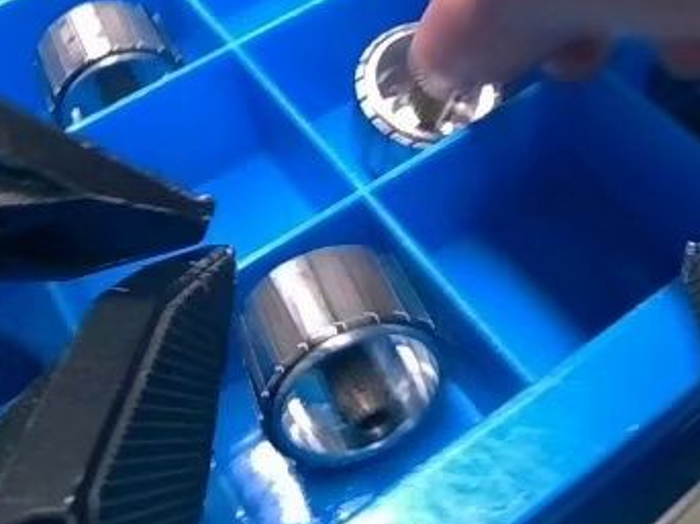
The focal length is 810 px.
Q: Which sits further from the lens, the roller located at <335, 353> or the spot at pixel <319, 43>?
A: The spot at pixel <319, 43>, by depth.
Q: So how far away from us is the spot at pixel <119, 1> in this picture?
A: Around 187 mm.
Q: Camera-wise, the spot at pixel <213, 359> or the spot at pixel <172, 109>, which is closer?
A: Pretty sure it's the spot at pixel <213, 359>.
Q: Estimate the real-world distance between the spot at pixel <119, 1> and the spot at pixel <319, 43>.
A: Approximately 49 mm.
Q: how far away is the spot at pixel <286, 135> from the camera in this shot
A: The camera is 176 mm from the spot at pixel <286, 135>.
Q: Which sits in front relative to the camera, the spot at pixel <611, 443> or the spot at pixel <682, 160>?
A: The spot at pixel <611, 443> is nearer.
